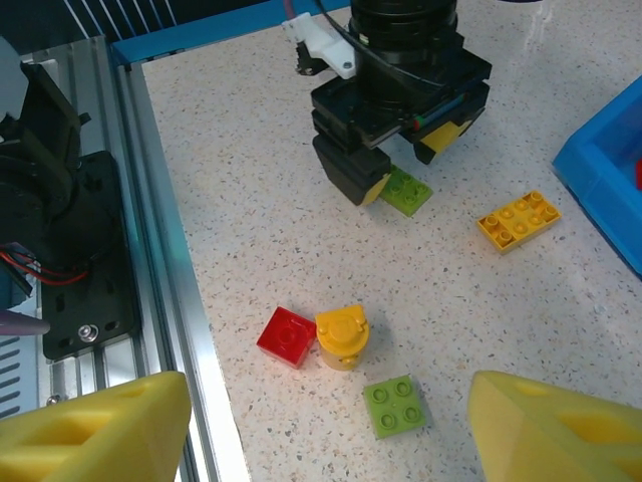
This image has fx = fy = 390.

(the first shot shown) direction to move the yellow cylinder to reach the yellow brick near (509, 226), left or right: right
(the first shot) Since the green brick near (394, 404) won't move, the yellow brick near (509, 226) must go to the left in the image to meet it.
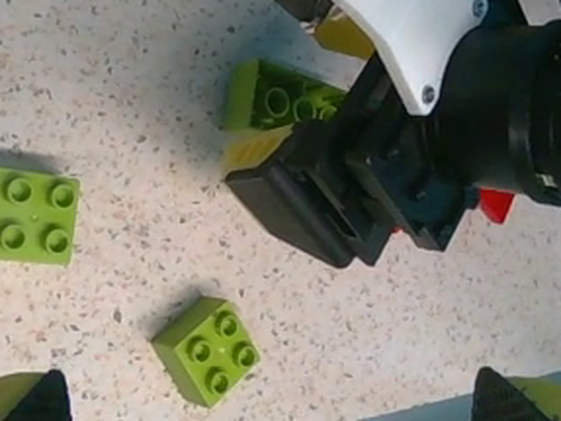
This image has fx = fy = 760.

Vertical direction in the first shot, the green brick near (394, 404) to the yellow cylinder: up.
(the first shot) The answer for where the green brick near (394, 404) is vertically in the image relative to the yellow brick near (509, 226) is down.
